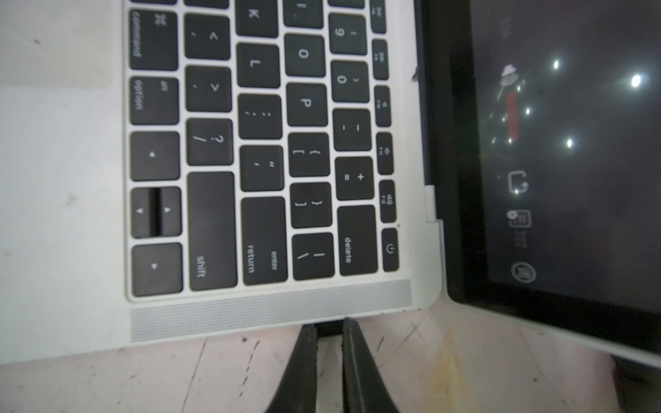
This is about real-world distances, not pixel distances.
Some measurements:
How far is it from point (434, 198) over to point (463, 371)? 3.1 inches
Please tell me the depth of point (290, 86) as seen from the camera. 3.7 inches
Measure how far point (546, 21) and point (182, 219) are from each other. 5.4 inches
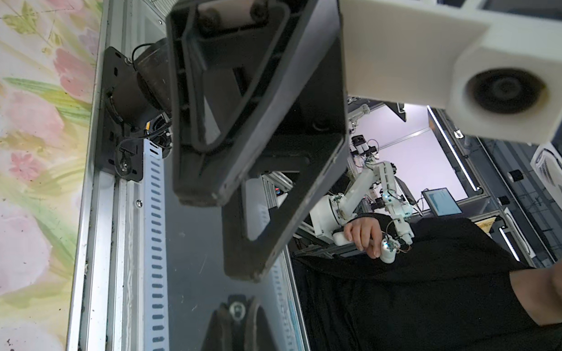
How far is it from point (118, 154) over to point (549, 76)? 15.6 inches
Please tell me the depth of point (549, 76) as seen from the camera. 4.2 inches
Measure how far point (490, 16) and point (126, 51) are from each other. 19.9 inches
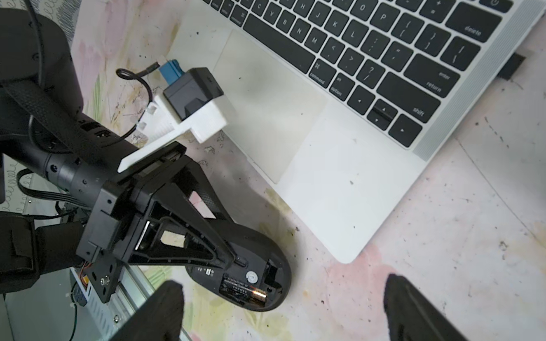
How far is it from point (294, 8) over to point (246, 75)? 2.9 inches
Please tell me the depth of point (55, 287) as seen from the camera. 21.6 inches
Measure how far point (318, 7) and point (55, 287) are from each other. 25.0 inches
